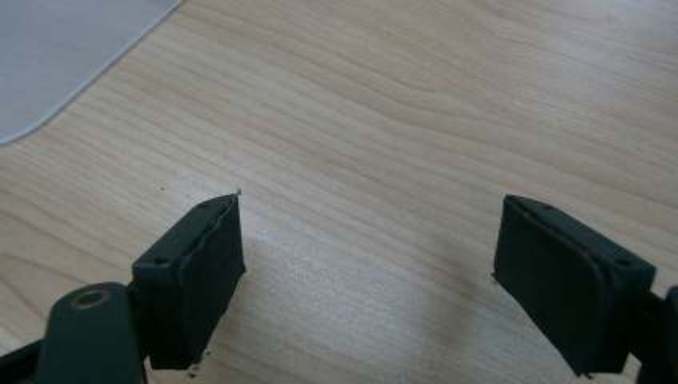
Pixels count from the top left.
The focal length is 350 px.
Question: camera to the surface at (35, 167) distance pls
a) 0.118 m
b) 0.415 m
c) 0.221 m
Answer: a)

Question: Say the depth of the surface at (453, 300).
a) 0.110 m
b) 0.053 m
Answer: a)

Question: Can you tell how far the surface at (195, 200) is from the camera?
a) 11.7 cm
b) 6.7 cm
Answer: a)

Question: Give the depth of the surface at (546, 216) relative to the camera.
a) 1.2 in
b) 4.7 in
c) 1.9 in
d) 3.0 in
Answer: d)

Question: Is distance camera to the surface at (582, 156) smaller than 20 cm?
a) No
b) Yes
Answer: b)

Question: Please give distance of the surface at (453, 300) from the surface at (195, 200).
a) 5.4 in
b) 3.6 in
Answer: b)

